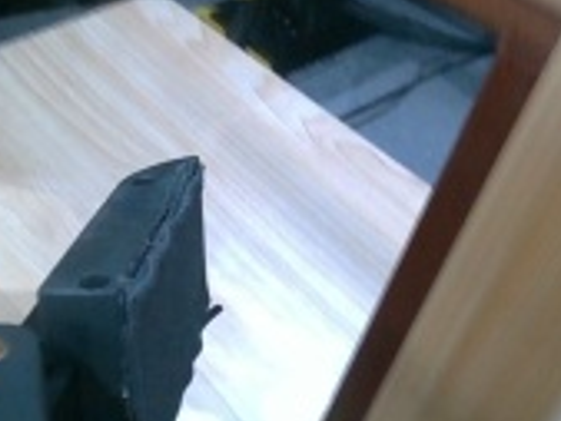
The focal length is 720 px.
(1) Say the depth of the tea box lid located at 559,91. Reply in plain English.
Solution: The depth of the tea box lid located at 559,91 is 7.8 centimeters.
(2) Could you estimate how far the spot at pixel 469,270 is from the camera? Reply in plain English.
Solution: The estimated depth of the spot at pixel 469,270 from the camera is 9.1 centimeters.
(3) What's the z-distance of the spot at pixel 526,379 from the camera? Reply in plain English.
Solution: The distance between the lens and the spot at pixel 526,379 is 9.0 centimeters.
